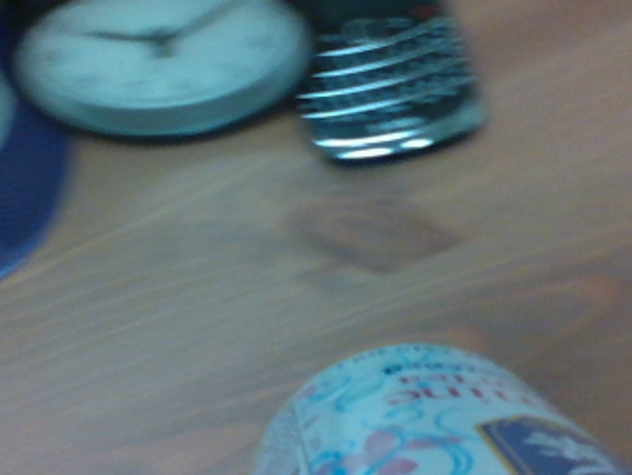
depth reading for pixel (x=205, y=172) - 416 mm
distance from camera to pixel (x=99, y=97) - 402 mm
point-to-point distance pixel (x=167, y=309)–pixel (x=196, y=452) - 50 mm
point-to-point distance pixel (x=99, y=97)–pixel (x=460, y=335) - 148 mm
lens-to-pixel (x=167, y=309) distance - 405 mm
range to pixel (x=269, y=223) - 410 mm
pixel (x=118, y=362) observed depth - 401 mm
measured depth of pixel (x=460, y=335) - 397 mm
